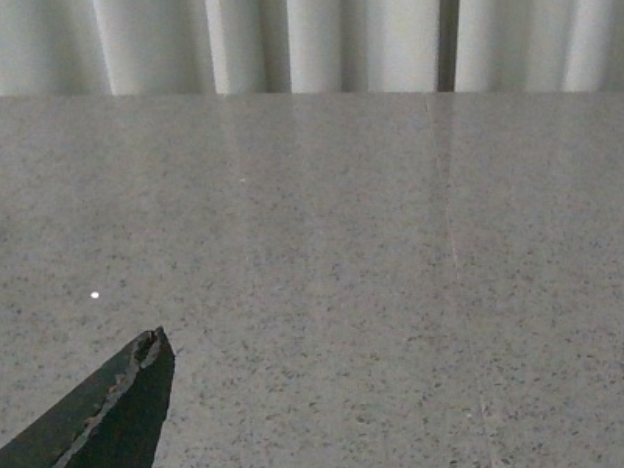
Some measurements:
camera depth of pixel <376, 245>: 407 millimetres.
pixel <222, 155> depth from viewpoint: 532 millimetres.
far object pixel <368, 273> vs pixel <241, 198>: Pixel <241, 198>.
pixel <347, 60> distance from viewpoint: 682 millimetres.
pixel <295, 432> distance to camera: 285 millimetres.
